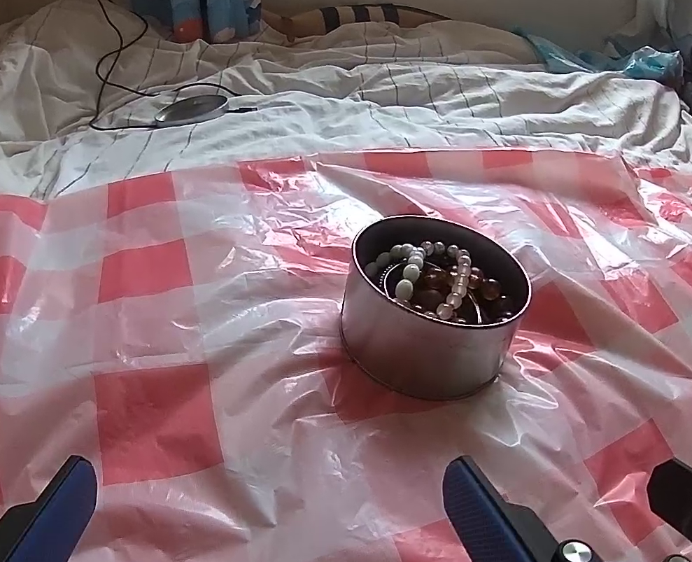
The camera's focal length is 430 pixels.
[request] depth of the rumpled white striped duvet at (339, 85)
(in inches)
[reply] 25.4
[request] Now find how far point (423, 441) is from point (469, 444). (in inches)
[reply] 0.9
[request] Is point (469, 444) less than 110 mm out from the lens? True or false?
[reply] false
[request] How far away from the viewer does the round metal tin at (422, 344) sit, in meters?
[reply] 0.193
